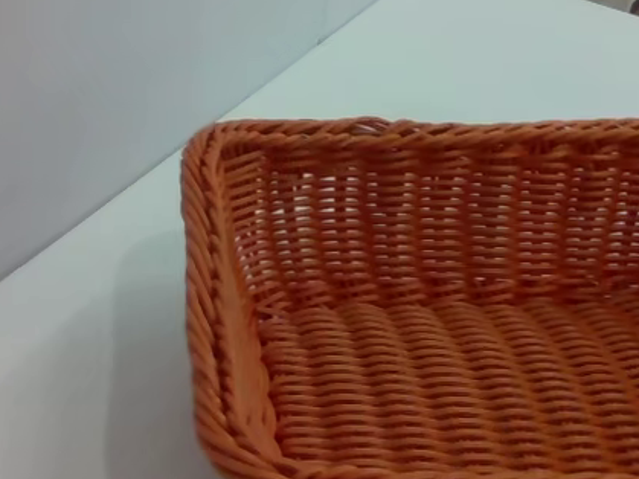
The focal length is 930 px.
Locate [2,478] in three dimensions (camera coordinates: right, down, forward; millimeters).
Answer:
(-124, 93, 368)

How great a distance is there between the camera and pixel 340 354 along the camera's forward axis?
0.434m

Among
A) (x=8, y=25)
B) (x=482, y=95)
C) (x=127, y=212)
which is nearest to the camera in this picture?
(x=8, y=25)

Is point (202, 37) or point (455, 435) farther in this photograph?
point (202, 37)

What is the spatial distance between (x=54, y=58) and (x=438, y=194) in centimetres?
18.9

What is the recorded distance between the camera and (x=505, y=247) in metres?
0.463

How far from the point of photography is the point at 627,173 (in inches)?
17.99

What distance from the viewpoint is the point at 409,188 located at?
17.46 inches

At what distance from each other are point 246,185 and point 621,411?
0.198 m

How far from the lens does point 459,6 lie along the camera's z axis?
30.70 inches

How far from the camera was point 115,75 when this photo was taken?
1.530 ft

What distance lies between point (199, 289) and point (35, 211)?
0.477 feet

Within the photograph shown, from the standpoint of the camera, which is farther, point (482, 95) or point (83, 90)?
point (482, 95)

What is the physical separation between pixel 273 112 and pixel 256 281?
191mm

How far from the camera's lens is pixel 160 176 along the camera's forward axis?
53.6 centimetres

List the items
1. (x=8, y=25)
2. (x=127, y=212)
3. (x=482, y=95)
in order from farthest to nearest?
1. (x=482, y=95)
2. (x=127, y=212)
3. (x=8, y=25)

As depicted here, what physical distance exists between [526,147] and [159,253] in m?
0.193

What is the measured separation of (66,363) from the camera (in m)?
0.417

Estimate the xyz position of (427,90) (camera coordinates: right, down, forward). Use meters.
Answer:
(0.077, -0.106, 0.660)

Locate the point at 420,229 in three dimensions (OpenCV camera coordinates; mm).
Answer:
(49, -5, 454)

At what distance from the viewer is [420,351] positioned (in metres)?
0.440

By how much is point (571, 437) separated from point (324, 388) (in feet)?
0.357
